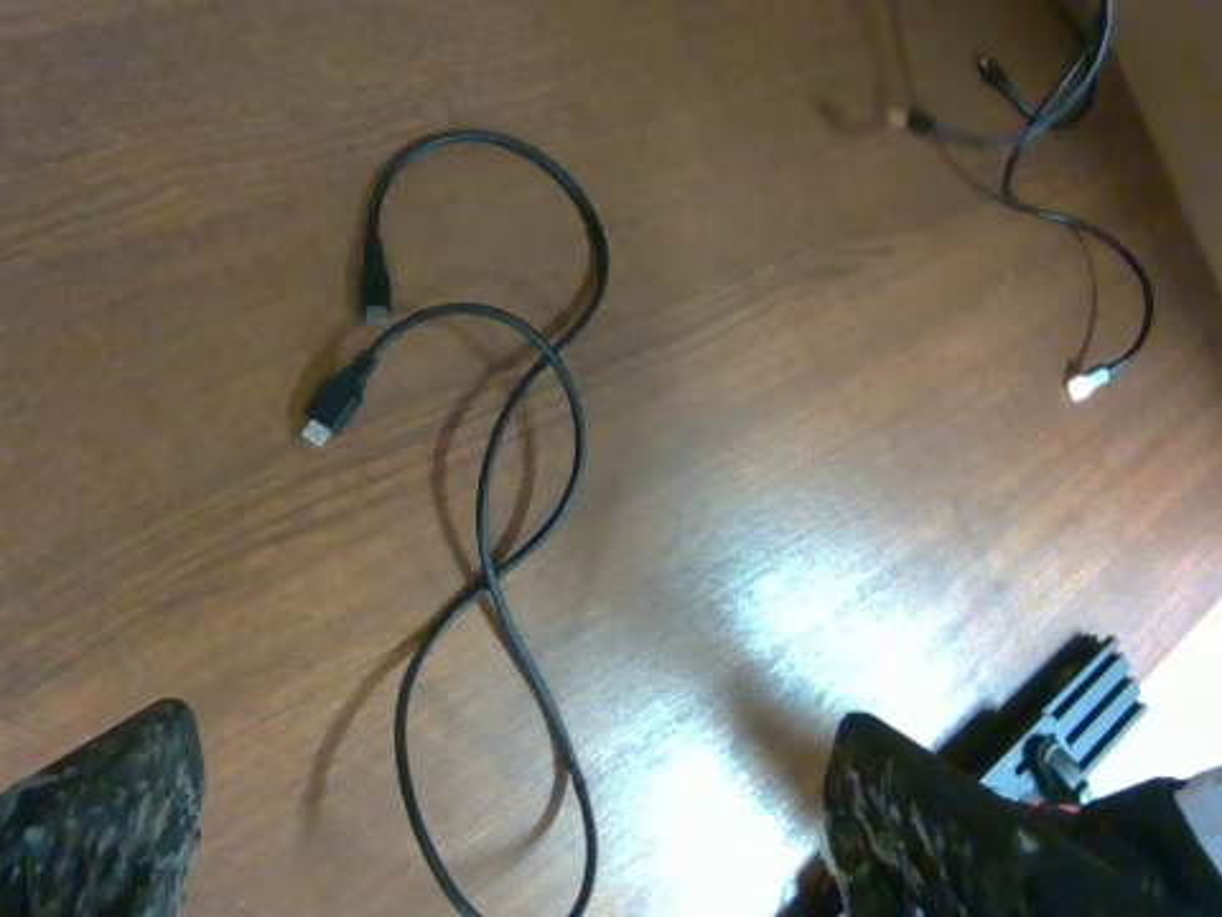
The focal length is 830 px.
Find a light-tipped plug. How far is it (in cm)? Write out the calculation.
Pixel: (339, 393)
Endpoints: (311, 444), (362, 355)
Apparent span = sqrt((362 - 311)^2 + (444 - 355)^2) = 103 px
True span: about 5.2 cm
Depth = focal length * true span / apparent span = 830 * 5.2 / 103 = 41.9 cm
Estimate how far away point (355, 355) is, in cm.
42.6
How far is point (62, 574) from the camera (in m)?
0.360
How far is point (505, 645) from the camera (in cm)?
43.4
